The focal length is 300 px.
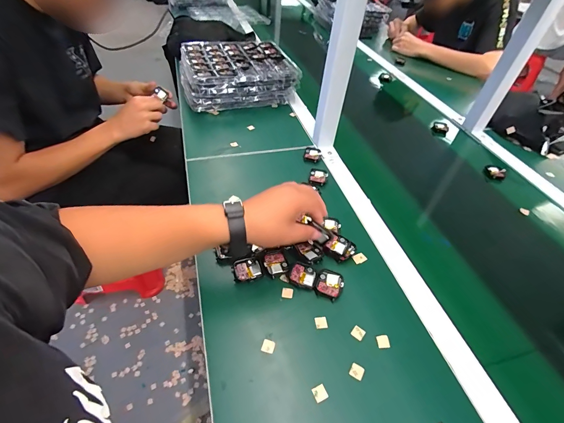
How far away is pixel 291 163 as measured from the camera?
2.209 feet

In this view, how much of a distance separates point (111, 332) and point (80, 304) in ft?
0.56

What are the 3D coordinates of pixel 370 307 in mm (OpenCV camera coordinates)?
(129, 140, 434)

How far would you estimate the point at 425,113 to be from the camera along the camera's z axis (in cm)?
154.0

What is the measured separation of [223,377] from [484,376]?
34.3 cm

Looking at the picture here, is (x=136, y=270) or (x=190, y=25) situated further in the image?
(x=190, y=25)

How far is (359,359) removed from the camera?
38.1cm

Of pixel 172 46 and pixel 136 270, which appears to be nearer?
pixel 136 270

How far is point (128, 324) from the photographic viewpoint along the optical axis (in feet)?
3.61

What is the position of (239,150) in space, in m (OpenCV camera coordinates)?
(-0.098, -0.140, 0.683)

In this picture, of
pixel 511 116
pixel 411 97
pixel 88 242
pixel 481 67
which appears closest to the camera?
pixel 88 242

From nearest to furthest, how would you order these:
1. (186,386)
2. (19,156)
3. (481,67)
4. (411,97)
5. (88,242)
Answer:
(88,242)
(19,156)
(186,386)
(481,67)
(411,97)

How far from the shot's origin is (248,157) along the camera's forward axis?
26.46 inches

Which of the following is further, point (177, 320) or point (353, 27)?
point (177, 320)

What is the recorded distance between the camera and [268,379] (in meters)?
0.36

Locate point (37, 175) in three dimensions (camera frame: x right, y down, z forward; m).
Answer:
(-0.535, -0.078, 0.649)

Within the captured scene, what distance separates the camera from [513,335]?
977 mm

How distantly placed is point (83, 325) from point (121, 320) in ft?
0.41

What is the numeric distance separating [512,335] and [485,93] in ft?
2.58

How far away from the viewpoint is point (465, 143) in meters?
0.83

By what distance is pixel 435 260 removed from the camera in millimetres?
1187

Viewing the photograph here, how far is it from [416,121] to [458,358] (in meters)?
1.45

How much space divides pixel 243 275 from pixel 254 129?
429mm
